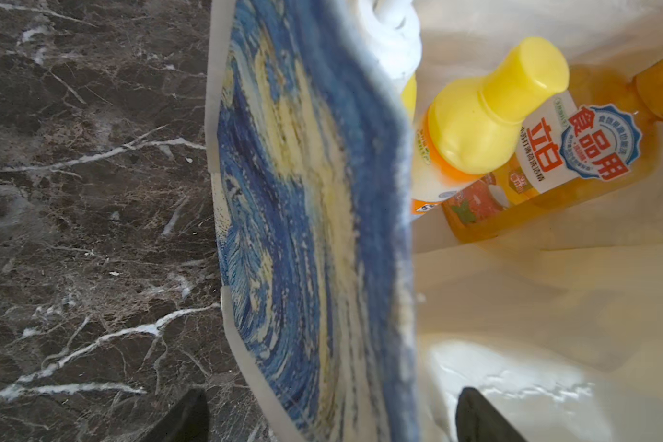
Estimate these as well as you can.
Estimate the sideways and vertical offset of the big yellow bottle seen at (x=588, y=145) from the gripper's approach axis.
Right: 0.192 metres and up: 0.029 metres

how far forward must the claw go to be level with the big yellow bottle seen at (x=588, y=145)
0.175 metres

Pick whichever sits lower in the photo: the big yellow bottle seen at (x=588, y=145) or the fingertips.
The fingertips

